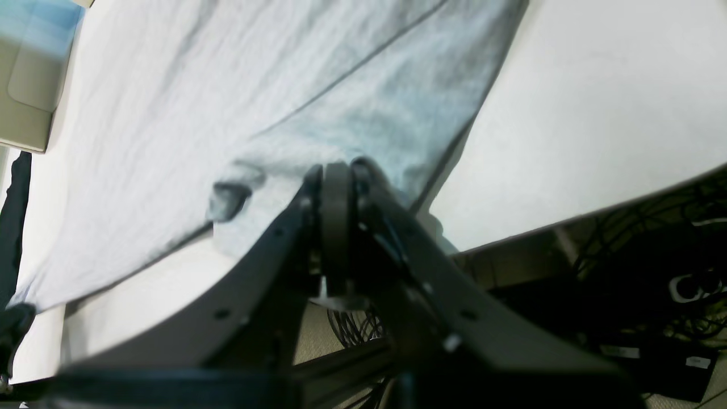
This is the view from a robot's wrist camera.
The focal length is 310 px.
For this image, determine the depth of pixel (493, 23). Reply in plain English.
Maybe 5.7 in.
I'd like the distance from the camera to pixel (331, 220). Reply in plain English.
Depth: 3.6 in.
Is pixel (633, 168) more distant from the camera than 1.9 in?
yes
